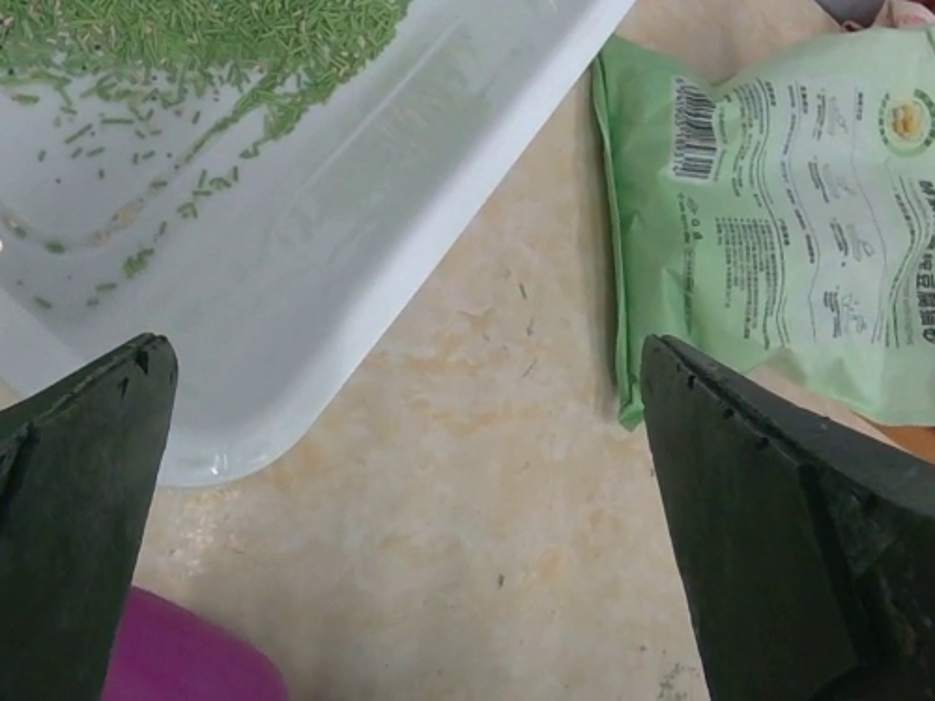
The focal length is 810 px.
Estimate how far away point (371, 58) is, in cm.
42.6
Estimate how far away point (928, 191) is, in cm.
53.2
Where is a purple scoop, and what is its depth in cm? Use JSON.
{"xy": [180, 662], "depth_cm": 31.4}
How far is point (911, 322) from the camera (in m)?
0.52
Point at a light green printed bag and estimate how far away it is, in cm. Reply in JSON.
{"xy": [825, 215], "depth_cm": 50.0}
